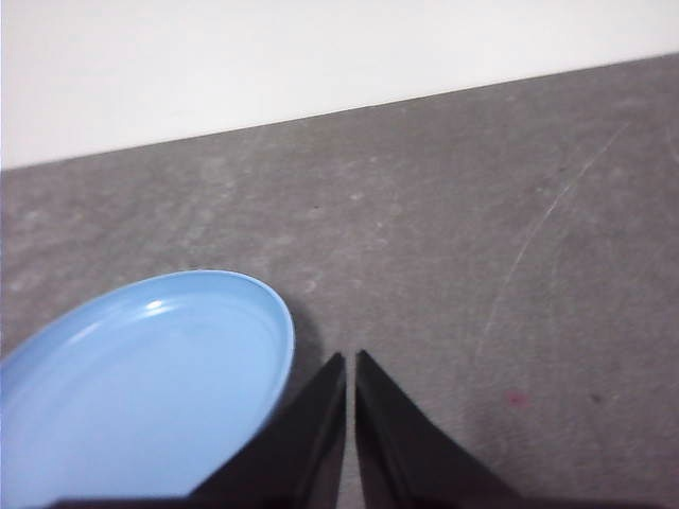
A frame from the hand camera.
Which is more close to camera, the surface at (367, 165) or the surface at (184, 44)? The surface at (367, 165).
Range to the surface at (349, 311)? 33 cm.
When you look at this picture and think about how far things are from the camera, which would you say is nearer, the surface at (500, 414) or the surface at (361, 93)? The surface at (500, 414).
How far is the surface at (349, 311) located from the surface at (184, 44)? 51 cm.
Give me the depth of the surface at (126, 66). 67 cm.
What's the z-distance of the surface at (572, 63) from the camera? 65 cm.
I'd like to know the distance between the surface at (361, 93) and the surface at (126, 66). 33 cm.
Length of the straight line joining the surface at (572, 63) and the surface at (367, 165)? 35 cm.
